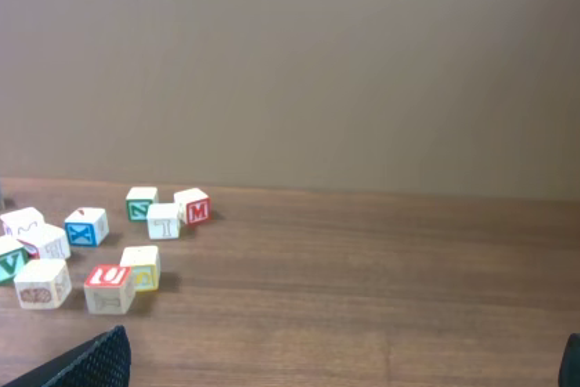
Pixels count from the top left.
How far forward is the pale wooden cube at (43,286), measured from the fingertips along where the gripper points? Close to 22.9 cm.
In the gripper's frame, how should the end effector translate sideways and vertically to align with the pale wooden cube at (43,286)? Move the gripper 25.3 cm left and 15.5 cm down.
